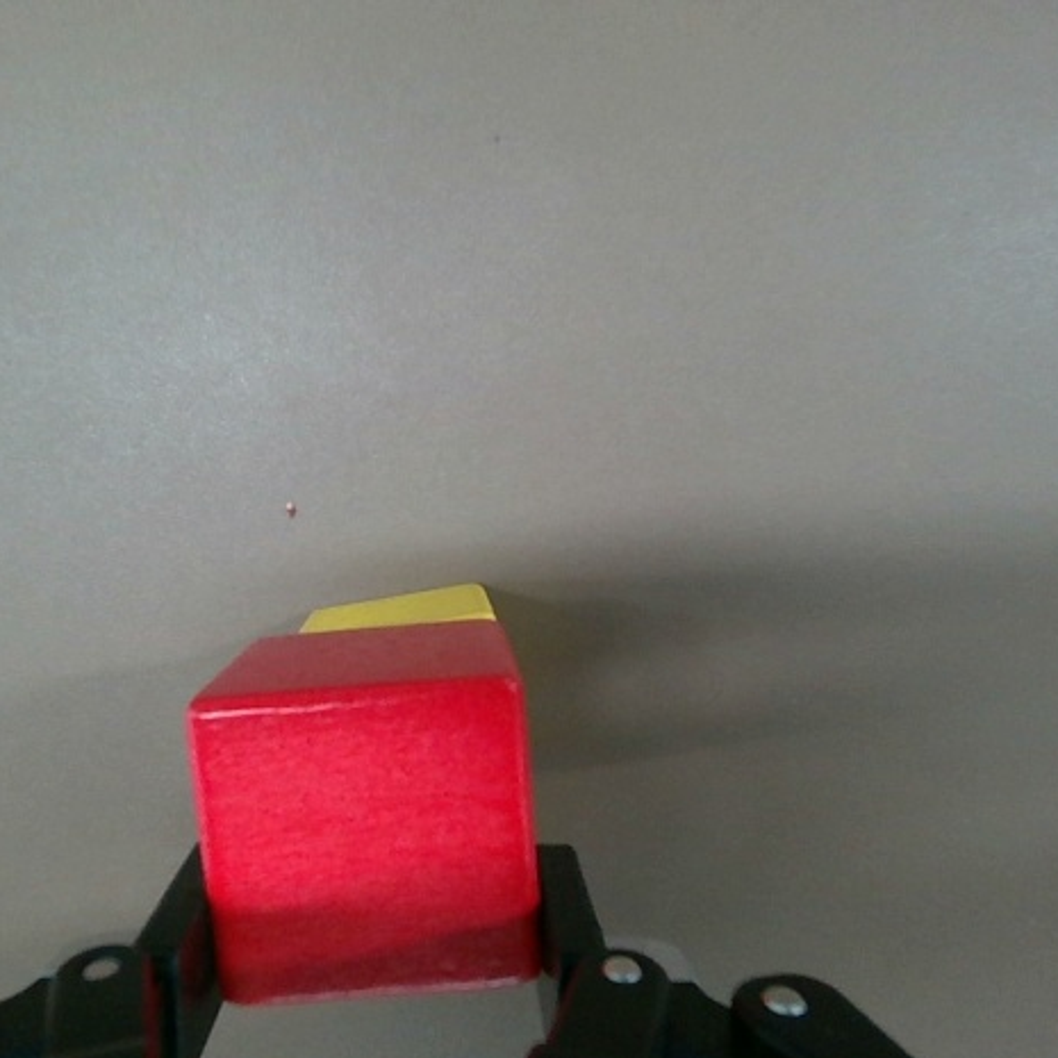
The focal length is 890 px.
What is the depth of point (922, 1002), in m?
0.273
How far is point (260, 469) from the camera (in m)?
0.248
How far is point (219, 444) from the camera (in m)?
0.246
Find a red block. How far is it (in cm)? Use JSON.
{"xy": [365, 795], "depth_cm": 13.4}
